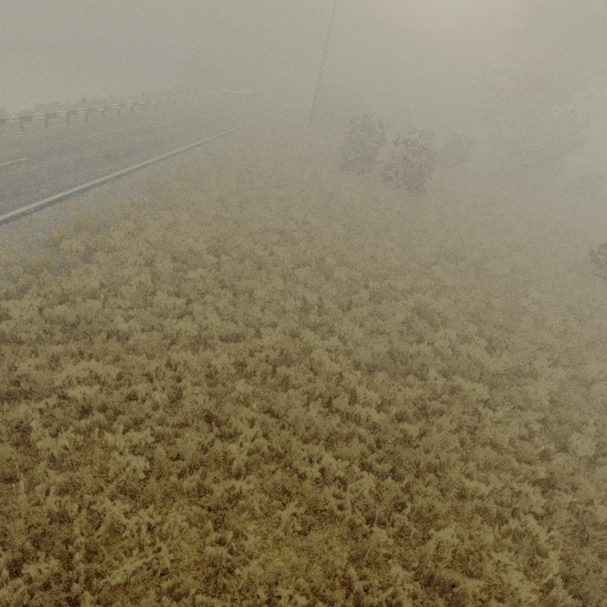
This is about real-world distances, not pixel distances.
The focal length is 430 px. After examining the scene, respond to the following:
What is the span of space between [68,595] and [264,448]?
3815 millimetres

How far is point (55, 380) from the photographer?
26.6ft

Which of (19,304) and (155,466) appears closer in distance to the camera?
(155,466)

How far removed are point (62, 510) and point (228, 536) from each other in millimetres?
2657

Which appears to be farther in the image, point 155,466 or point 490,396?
point 490,396

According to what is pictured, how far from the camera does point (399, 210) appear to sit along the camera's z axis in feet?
78.1

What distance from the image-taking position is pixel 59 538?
235 inches

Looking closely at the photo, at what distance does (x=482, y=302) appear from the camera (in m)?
16.4

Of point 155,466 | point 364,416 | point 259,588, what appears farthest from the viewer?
point 364,416

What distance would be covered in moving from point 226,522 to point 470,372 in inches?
305

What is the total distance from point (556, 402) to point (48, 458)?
12.1 meters

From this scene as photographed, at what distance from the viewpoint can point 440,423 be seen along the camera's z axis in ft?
30.3

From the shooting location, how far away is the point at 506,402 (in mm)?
10495

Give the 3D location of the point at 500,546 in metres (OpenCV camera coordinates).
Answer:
(3.53, 4.36, 7.32)

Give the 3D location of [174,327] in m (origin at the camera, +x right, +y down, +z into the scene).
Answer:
(-3.22, 0.64, 10.49)

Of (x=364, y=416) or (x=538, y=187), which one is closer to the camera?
(x=364, y=416)

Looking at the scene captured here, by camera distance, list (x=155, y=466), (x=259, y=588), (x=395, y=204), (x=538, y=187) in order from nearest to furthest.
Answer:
1. (x=259, y=588)
2. (x=155, y=466)
3. (x=395, y=204)
4. (x=538, y=187)

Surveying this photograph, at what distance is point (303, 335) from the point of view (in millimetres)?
11676

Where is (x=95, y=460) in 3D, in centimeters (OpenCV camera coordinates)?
(-369, 281, 721)
